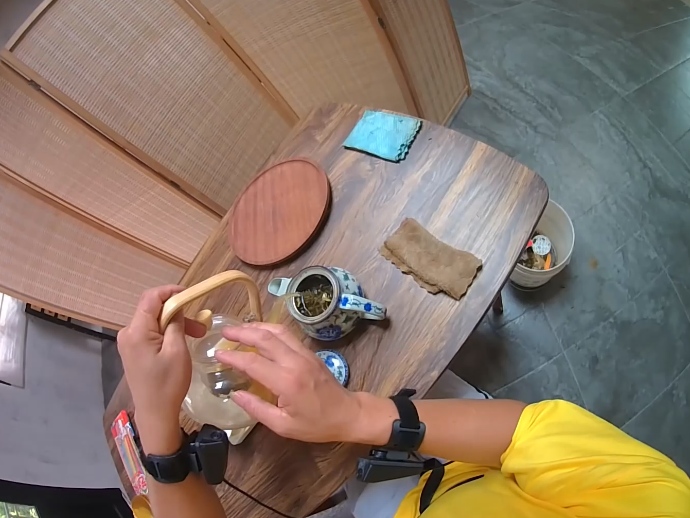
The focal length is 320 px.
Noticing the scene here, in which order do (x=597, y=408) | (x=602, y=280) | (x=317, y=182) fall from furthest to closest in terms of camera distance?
(x=602, y=280) > (x=597, y=408) > (x=317, y=182)

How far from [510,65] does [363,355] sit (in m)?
1.864

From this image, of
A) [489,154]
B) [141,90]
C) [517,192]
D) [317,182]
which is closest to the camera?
[517,192]

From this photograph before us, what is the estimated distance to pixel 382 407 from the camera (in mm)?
291

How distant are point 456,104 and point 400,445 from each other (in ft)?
5.122

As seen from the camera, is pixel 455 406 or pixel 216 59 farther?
pixel 216 59

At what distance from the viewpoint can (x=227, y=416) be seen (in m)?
0.335

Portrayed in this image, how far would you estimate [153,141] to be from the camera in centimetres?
81.1

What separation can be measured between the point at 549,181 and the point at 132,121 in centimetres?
158.8

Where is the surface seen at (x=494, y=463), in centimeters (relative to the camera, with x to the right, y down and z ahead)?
(18.2, 24.2, 28.8)

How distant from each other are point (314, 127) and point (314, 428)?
646mm

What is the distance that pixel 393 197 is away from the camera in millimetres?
545

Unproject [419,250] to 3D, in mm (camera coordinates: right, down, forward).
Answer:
(115, -13, 479)

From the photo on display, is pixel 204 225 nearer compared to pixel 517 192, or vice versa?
pixel 517 192

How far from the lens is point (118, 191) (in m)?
0.897

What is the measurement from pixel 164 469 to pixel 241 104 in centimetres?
112.2

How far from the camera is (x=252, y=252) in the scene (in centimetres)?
61.6

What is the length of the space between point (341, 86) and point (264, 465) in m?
1.196

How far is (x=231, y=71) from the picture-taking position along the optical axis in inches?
36.42

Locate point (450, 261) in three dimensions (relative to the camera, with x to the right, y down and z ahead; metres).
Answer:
(0.157, 0.004, 0.454)

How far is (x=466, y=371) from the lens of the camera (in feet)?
3.451

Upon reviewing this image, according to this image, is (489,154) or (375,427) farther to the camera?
(489,154)

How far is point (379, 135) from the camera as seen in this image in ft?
1.955
